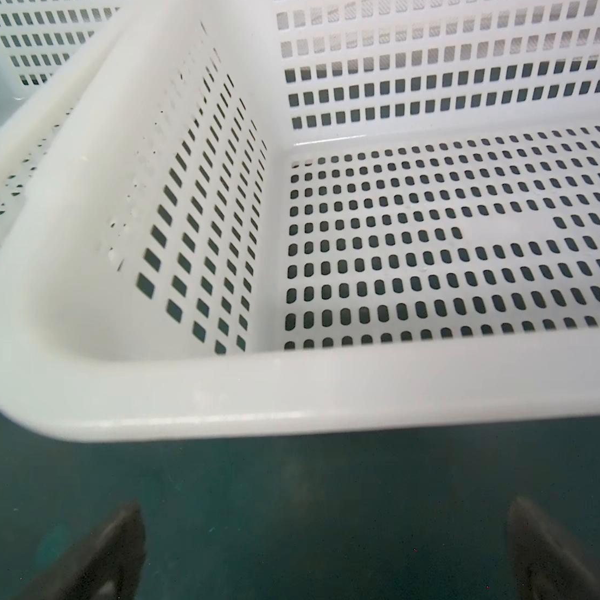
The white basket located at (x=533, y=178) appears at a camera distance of 22.6 cm.
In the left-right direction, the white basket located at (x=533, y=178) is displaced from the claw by 13.1 cm to the right.
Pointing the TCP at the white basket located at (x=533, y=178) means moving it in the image up.
